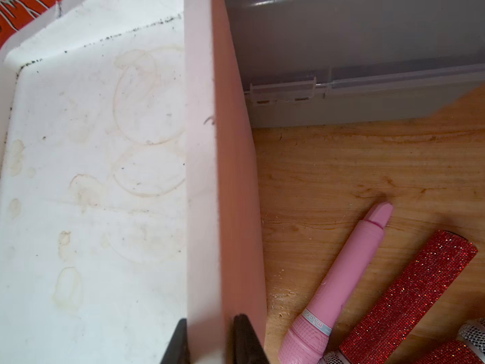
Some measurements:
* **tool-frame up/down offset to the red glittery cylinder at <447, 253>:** 0.08 m down
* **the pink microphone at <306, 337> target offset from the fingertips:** 0.11 m to the right, 0.18 m down, 0.12 m forward
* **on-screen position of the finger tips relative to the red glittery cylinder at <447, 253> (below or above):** below
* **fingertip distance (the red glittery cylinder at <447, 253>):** 0.31 m
